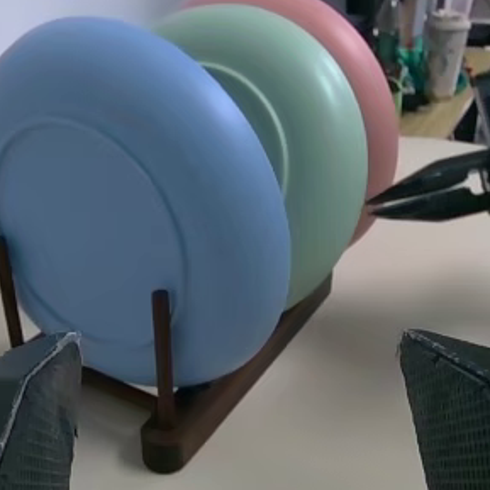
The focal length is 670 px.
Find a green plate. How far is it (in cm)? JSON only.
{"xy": [289, 89], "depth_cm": 29.6}
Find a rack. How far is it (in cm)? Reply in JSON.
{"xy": [187, 416], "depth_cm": 30.8}
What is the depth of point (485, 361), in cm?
8.1
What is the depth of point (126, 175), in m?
0.26
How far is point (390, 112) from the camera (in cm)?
35.1
